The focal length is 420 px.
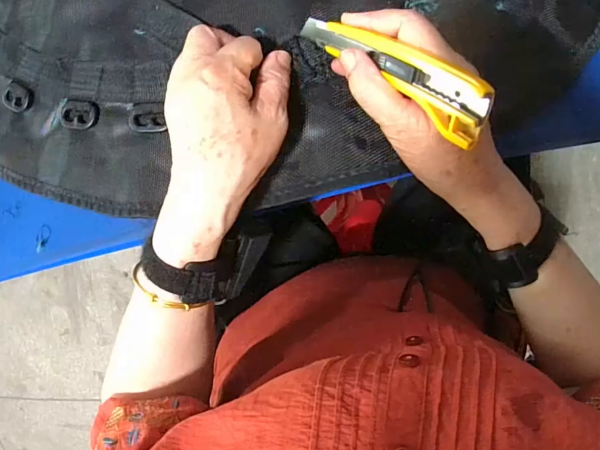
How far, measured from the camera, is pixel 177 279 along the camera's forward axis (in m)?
0.27

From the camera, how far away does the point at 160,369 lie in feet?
0.97

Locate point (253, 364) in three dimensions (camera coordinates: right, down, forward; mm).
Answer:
(-41, 128, 365)

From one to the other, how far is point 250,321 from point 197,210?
201mm

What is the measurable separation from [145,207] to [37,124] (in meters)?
0.14

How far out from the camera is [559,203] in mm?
984

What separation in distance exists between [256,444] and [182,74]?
23.6 centimetres

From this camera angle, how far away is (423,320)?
0.32 m

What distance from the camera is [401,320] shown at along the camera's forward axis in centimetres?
33.0

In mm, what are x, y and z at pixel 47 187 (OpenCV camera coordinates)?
(-231, -40, 332)

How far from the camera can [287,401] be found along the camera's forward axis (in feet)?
0.72

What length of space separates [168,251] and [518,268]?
0.25 m

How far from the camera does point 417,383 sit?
0.22 meters

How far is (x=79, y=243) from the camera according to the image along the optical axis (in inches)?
13.94

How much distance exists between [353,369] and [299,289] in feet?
0.60

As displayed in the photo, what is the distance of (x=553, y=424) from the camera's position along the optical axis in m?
0.18

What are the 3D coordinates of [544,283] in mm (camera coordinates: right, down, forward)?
(182, 38, 268)

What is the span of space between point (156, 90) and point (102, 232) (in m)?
0.14
